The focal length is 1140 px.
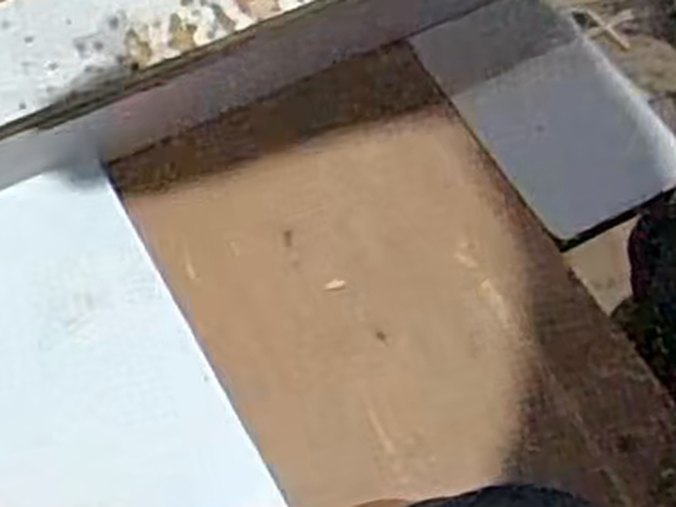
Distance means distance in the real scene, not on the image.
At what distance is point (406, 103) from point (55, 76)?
228 mm

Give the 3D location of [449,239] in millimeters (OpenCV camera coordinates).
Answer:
(68, -9, 692)

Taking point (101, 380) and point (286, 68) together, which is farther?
point (286, 68)

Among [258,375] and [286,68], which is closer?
[258,375]

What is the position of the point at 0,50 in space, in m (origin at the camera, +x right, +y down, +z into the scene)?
(-0.218, -0.131, 0.731)

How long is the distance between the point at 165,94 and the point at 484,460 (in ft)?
0.949

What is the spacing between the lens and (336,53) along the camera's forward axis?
2.446 ft

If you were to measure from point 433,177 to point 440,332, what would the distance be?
10.3 centimetres

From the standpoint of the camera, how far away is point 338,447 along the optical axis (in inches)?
25.01

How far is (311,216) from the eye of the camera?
0.697 m

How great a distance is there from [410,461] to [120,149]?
0.259m

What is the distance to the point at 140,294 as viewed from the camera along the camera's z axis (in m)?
0.646

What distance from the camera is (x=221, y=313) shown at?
672 millimetres

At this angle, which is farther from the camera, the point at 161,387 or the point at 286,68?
the point at 286,68

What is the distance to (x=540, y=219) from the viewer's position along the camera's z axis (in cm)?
71.2

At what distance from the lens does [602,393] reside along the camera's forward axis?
64.6cm

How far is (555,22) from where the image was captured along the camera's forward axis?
2.553ft

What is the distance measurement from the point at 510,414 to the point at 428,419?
1.83 inches

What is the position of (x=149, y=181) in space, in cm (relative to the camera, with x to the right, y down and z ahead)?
(-11.8, -4.5, 71.1)

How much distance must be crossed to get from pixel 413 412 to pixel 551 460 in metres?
0.080

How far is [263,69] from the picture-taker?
726 millimetres
